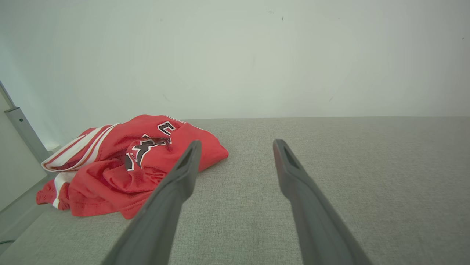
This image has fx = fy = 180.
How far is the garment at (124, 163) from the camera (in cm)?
26.8
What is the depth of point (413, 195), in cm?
23.1
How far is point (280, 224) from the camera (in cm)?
21.2
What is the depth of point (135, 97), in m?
0.662
